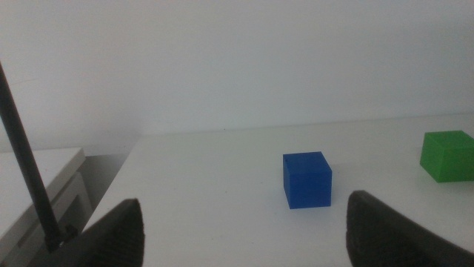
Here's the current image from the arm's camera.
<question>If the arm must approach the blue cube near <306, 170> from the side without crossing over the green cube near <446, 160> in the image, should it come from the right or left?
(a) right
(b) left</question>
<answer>(b) left</answer>
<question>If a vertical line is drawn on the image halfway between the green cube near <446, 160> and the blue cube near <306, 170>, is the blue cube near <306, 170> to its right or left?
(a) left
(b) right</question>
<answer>(a) left</answer>
